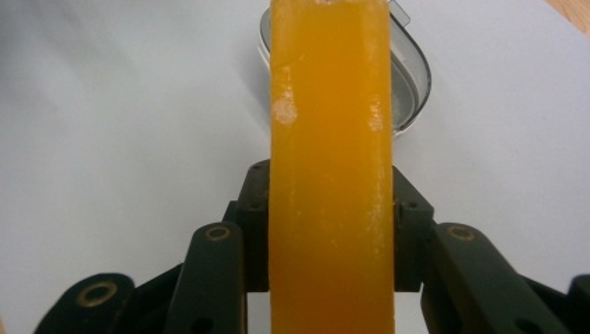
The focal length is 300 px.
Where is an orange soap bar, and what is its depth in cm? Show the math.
Pixel: (330, 198)
Endpoints: (272, 167), (390, 167)
Size in the image = 390 − 272 = 118 px
Actual size ≈ 2.8 cm
Depth = focal length × actual size / size in the image = 300 × 2.8 / 118 = 7.1 cm
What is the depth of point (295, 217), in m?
0.070
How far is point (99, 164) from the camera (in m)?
0.240
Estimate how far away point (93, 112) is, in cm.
25.2
